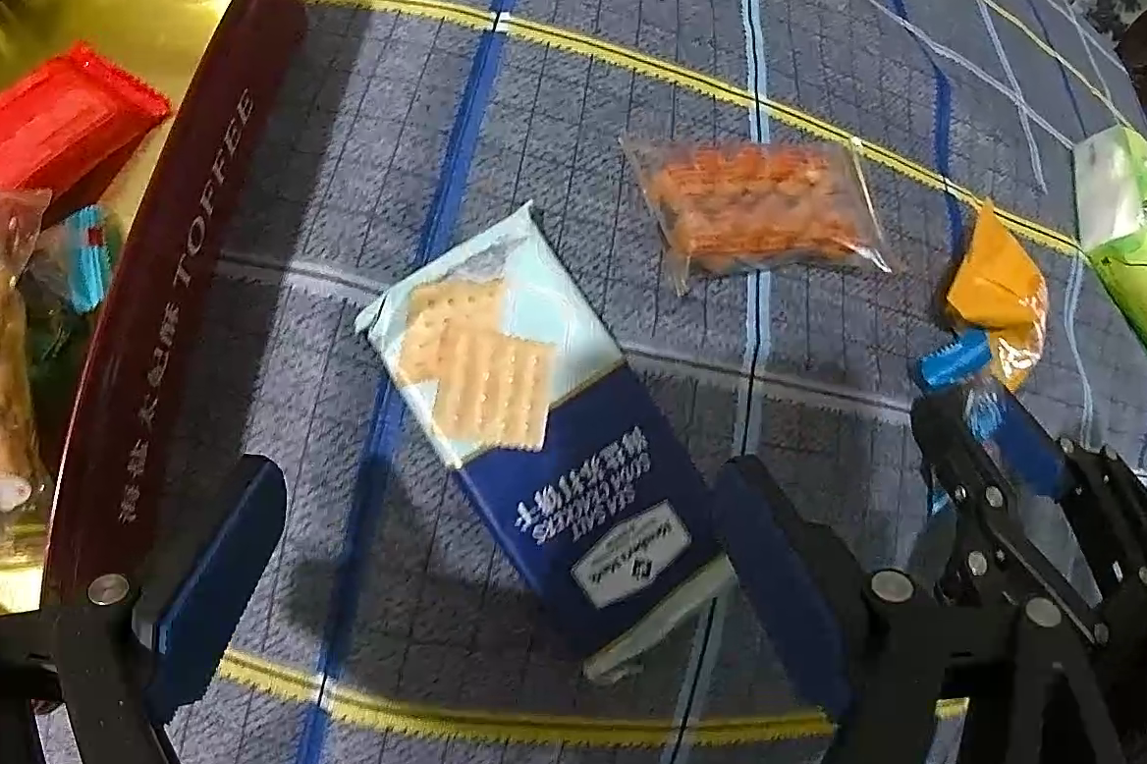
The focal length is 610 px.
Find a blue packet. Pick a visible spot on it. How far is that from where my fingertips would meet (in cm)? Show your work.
Where the fingertips would meet: pixel (499, 456), depth ≈ 13.1 cm
Blue packet: pixel (505, 364), depth ≈ 15.0 cm
Forward = object depth - fingertip depth = 15.0 - 13.1 = 1.9 cm
Right of the fingertips ≈ 0.1 cm
Down from the fingertips ≈ -1.8 cm
Total distance = √(forward² + right² + down²) = √(1.9² + 0.1² + (-1.8)²) = 2.6 cm
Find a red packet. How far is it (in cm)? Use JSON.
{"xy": [80, 111], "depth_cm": 15.4}
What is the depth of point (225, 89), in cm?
14.3
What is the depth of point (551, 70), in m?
0.20
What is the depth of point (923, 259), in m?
0.20
